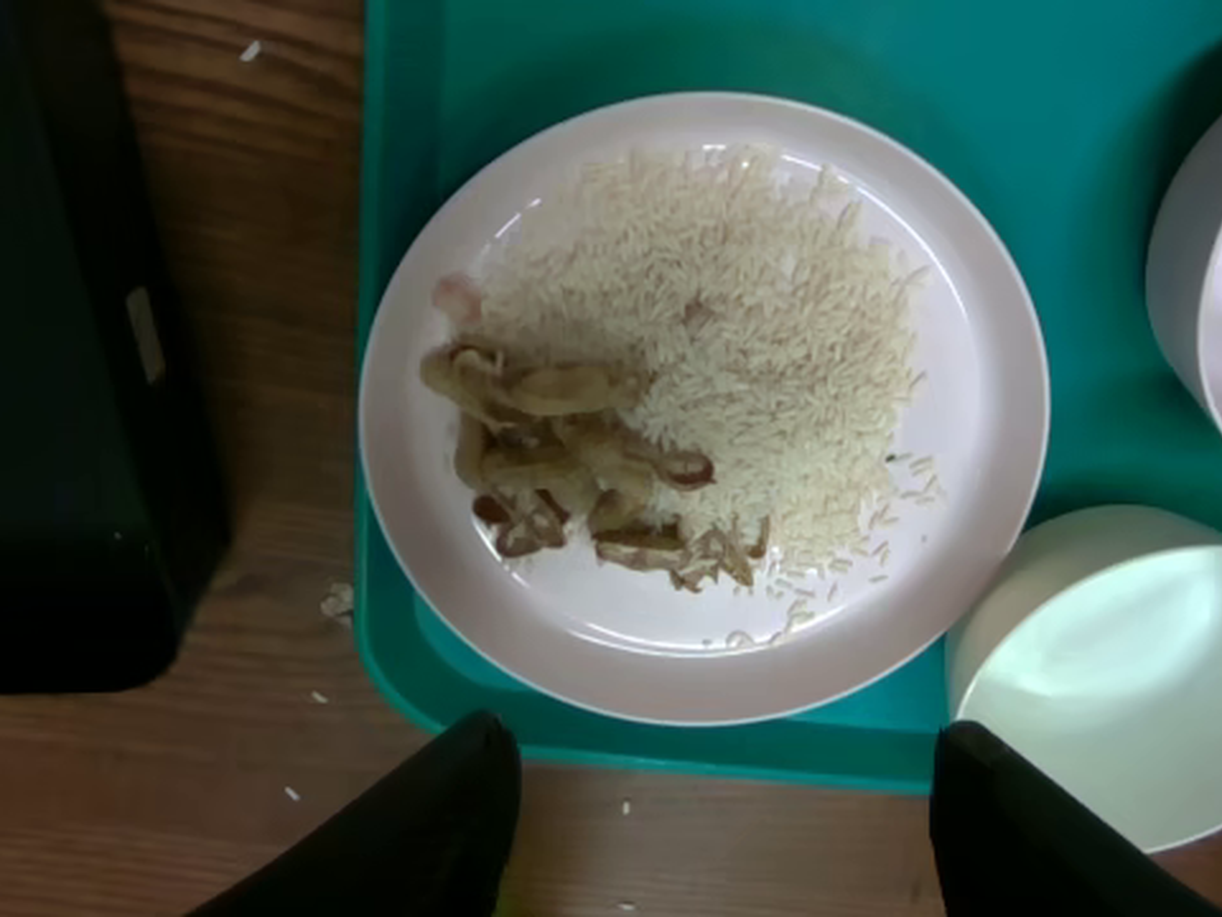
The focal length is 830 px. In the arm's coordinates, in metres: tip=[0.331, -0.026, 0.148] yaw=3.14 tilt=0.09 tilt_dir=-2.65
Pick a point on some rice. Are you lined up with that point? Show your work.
Rice: at (688, 271)
Going straight down, the gripper lands at: (686, 386)
Error right in the image ≈ 0.001 m
Error up in the image ≈ 0.029 m
Image right, in the arm's axes = (cos(yaw), sin(yaw)) = (cos(3.14), sin(3.14)) = (-1.000, 0.002)
Image up, in the arm's axes = (-sin(yaw), cos(yaw)) = (-0.002, -1.000)
Move = error right × image right + error up × image up = 0.001 × (-1.000, 0.002) + 0.029 × (-0.002, -1.000) = (-0.001, -0.029) m
Target = tip + move = (0.331, -0.026) + (-0.001, -0.029) = (0.330, -0.055) m
Length of the move = √((-0.001)² + (-0.029)²) = 0.029 m
Lined up (within 0.02 m)? 0.029 ≥ 0.02, so no
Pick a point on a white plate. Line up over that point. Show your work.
White plate: at (619, 645)
Going straight down, the gripper lands at: (686, 386)
Error right in the image ≈ -0.022 m
Error up in the image ≈ -0.091 m
Image right, in the arm's axes = (cos(yaw), sin(yaw)) = (cos(3.14), sin(3.14)) = (-1.000, 0.002)
Image up, in the arm's axes = (-sin(yaw), cos(yaw)) = (-0.002, -1.000)
Move = error right × image right + error up × image up = -0.022 × (-1.000, 0.002) + (-0.091) × (-0.002, -1.000) = (0.022, 0.091) m
Target = tip + move = (0.331, -0.026) + (0.022, 0.091) = (0.353, 0.065) m
Length of the move = √(0.022² + 0.091²) = 0.094 m
Lined up before the move (within 0.02 m)? 0.094 ≥ 0.02, so no
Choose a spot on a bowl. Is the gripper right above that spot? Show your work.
Bowl: at (1151, 648)
Going straight down, the gripper lands at: (686, 386)
Error right in the image ≈ 0.160 m
Error up in the image ≈ -0.103 m
Image right, in the arm's axes = (cos(yaw), sin(yaw)) = (cos(3.14), sin(3.14)) = (-1.000, 0.002)
Image up, in the arm's axes = (-sin(yaw), cos(yaw)) = (-0.002, -1.000)
Move = error right × image right + error up × image up = 0.160 × (-1.000, 0.002) + (-0.103) × (-0.002, -1.000) = (-0.160, 0.103) m
Target = tip + move = (0.331, -0.026) + (-0.160, 0.103) = (0.171, 0.077) m
Length of the move = √((-0.160)² + 0.103²) = 0.190 m
Lined up (within 0.02 m)? 0.190 ≥ 0.02, so no
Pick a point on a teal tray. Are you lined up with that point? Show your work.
Teal tray: at (1050, 98)
Going straight down, the gripper lands at: (686, 386)
Error right in the image ≈ 0.095 m
Error up in the image ≈ 0.071 m
Image right, in the arm's axes = (cos(yaw), sin(yaw)) = (cos(3.14), sin(3.14)) = (-1.000, 0.002)
Image up, in the arm's axes = (-sin(yaw), cos(yaw)) = (-0.002, -1.000)
Move = error right × image right + error up × image up = 0.095 × (-1.000, 0.002) + 0.071 × (-0.002, -1.000) = (-0.095, -0.071) m
Target = tip + move = (0.331, -0.026) + (-0.095, -0.071) = (0.236, -0.097) m
Length of the move = √((-0.095)² + (-0.071)²) = 0.119 m
Lined up (within 0.02 m)? 0.119 ≥ 0.02, so no
